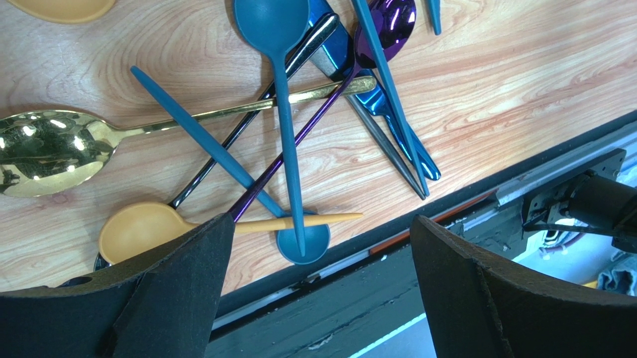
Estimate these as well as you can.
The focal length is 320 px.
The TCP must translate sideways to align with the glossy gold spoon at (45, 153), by 12.1 centimeters left.
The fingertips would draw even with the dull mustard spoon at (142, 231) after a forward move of 1.4 centimeters.
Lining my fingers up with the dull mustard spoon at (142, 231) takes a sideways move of 10.3 centimeters left.
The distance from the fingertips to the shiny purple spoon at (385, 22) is 13.5 centimeters.
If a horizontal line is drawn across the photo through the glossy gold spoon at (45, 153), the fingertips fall below it.
